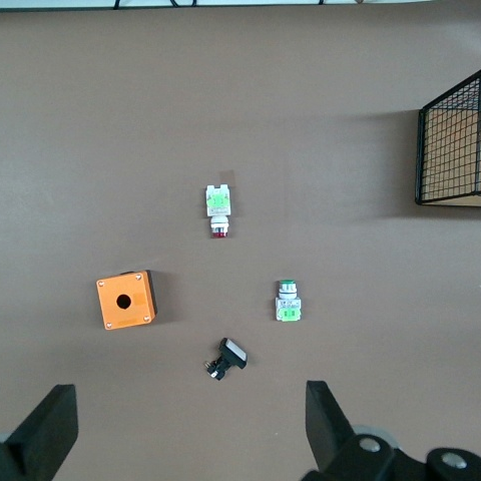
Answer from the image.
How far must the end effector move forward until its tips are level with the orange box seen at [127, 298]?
418 mm

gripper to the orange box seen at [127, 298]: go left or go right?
Left

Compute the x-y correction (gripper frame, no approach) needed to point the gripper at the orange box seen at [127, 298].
Left by 127 mm, down by 55 mm

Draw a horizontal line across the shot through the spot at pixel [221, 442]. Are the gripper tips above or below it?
Above

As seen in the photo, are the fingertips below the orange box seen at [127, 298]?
Yes

